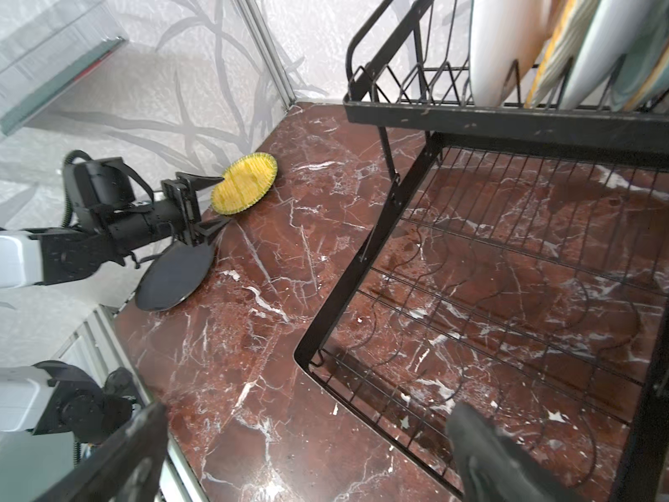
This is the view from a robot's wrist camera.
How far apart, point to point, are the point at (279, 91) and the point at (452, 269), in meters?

0.702 m.

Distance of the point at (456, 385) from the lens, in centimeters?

33.7 cm.

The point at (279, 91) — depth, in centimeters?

82.3 cm.

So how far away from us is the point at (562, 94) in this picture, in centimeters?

17.2 cm.

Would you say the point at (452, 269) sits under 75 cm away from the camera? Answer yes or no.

Yes.

